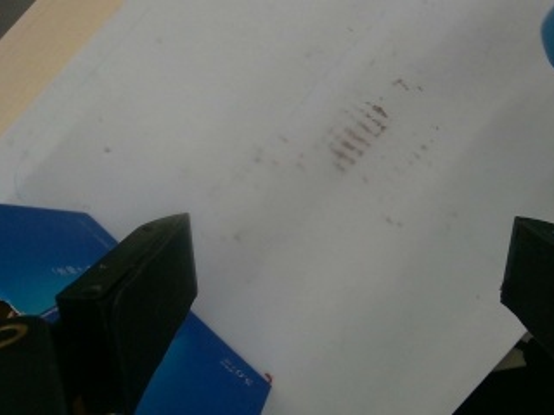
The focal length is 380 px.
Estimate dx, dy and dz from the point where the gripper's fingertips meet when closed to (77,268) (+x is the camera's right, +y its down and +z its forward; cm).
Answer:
(-16.5, 3.7, 17.5)

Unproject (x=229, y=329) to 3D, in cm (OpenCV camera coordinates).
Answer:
(-4.4, 11.6, 36.2)

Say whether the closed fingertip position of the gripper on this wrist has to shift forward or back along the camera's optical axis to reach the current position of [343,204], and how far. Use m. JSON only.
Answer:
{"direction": "forward", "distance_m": 0.240}

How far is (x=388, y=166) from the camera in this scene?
34.9cm

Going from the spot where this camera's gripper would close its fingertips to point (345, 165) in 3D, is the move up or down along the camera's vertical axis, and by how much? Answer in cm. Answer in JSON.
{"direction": "up", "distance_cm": 4.8}

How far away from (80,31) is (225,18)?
0.495 feet

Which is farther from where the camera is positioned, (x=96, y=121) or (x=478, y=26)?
(x=96, y=121)

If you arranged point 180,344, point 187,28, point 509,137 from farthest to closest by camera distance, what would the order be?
point 187,28 → point 509,137 → point 180,344

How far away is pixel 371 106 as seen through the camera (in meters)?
0.35

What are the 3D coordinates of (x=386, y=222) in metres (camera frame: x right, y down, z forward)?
(0.104, 0.014, 0.347)

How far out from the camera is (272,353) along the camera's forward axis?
35.6 cm

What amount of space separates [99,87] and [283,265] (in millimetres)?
255

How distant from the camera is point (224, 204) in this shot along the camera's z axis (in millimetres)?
367

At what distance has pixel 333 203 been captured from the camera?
354 millimetres

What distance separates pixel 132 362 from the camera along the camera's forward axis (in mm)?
72

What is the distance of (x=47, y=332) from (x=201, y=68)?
13.83 inches

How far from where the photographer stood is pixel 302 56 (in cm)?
36.4

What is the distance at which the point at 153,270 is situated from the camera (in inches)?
3.11

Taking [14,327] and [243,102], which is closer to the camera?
[14,327]

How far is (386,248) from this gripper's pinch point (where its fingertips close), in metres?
0.25

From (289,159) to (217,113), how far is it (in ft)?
0.28

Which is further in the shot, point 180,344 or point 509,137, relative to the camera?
point 509,137

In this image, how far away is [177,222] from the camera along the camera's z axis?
94 mm

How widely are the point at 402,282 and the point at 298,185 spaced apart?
0.439 ft

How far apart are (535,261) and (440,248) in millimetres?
279

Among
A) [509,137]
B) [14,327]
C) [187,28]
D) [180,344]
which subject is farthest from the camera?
[187,28]

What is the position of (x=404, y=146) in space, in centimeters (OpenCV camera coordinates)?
(12.1, -5.8, 34.8)
